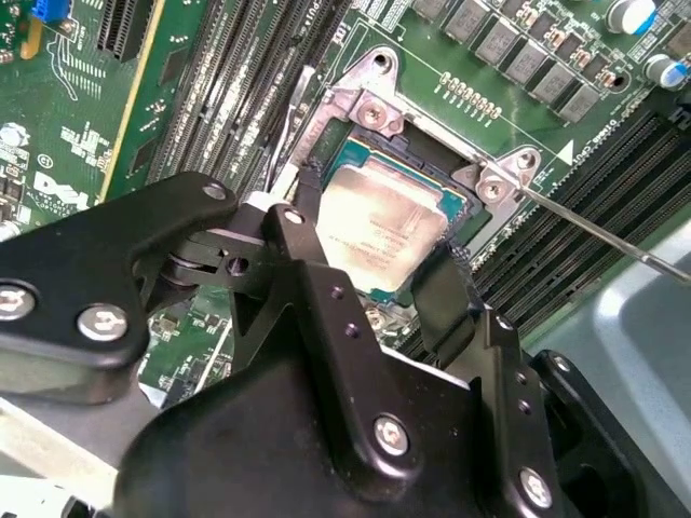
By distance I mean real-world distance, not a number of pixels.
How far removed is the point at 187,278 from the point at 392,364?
0.172 ft

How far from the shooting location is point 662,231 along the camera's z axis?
0.150 m

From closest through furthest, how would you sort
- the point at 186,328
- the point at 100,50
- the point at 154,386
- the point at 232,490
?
the point at 232,490, the point at 100,50, the point at 186,328, the point at 154,386

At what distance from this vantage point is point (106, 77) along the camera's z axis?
0.429 feet

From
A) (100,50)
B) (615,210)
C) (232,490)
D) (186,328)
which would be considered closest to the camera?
(232,490)

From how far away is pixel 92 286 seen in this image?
6.4cm

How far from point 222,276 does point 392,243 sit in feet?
0.215

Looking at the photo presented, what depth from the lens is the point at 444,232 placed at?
0.150 m

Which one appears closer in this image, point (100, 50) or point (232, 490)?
point (232, 490)

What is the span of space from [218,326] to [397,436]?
144 millimetres

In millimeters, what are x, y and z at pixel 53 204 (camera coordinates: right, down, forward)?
(-108, -20, 158)

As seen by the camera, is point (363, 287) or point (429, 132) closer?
point (429, 132)

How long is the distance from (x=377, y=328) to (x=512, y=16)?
0.385 ft

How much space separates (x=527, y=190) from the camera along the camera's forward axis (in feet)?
0.451

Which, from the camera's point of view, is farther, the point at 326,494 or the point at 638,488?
the point at 638,488

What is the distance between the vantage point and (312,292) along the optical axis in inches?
3.17

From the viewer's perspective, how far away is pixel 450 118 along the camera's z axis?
132 mm

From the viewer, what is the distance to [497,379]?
90 millimetres

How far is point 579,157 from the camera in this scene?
0.449 feet

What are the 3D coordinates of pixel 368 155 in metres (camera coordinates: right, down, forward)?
(0.008, -0.032, 0.134)

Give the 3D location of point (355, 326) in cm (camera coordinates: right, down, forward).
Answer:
(0.2, 1.3, 7.8)

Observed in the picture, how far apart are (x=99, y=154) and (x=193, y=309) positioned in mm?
72

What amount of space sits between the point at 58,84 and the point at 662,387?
0.212m
